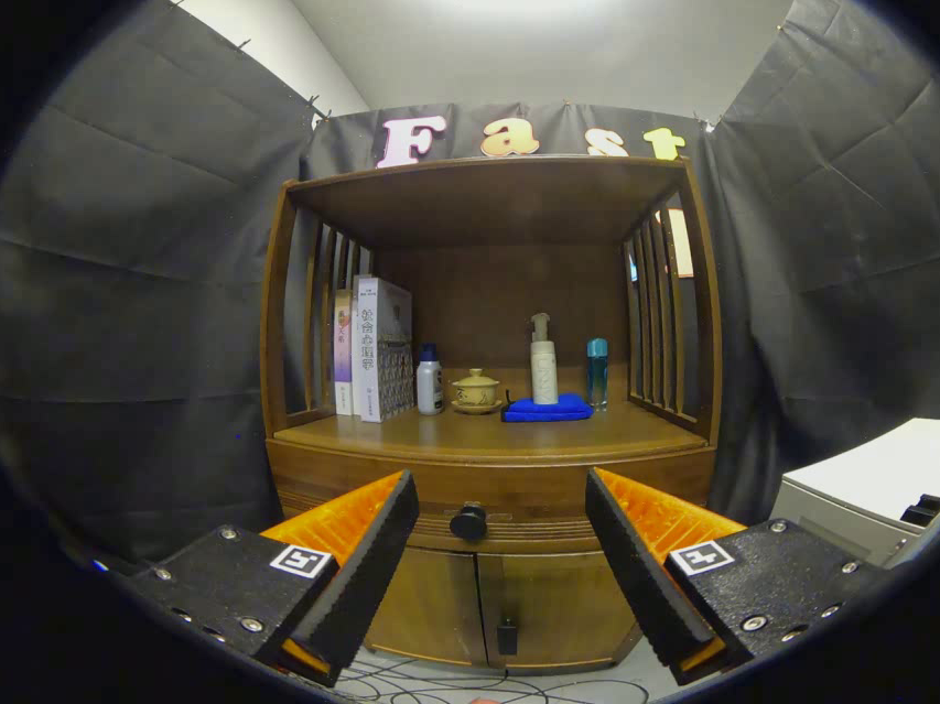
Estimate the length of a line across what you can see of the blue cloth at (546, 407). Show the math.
Real size ≈ 12.8 cm
Opposite edges: (505, 410), (589, 405)
Size in the image = √((589 - 505)² + (410 - 405)²) = 84 px
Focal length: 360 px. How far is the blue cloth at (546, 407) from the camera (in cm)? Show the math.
Distance = focal length · real size / size in the image = 360 · 12.8 / 84 = 54.9 cm
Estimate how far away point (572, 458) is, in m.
0.350
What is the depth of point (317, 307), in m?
0.526
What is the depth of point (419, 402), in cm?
58.4
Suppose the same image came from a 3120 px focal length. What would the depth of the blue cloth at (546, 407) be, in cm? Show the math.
Distance = focal length · real size / size in the image = 3120 · 12.8 / 84 = 475.4 cm
